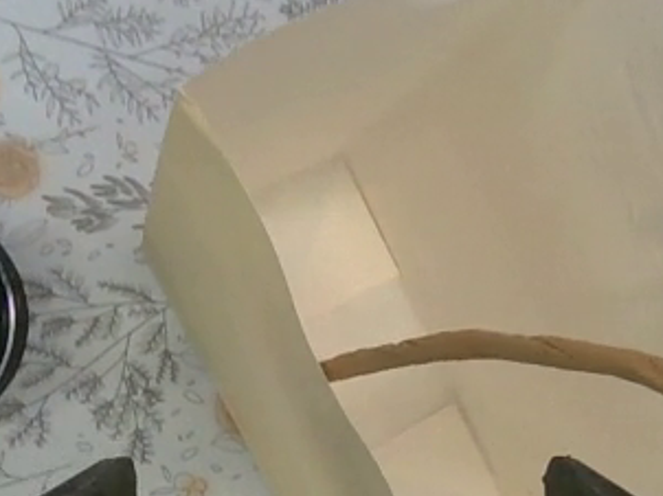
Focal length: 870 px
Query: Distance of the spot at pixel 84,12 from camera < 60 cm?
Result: yes
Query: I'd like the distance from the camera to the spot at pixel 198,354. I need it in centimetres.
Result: Depth: 41.4 cm.
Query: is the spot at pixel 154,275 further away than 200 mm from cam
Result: yes
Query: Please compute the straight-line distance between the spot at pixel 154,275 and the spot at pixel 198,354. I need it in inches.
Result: Close to 1.7 in.
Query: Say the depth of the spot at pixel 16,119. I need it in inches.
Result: The camera is 16.3 in from the spot at pixel 16,119.
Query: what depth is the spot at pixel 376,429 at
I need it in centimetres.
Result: Its depth is about 43.9 cm.
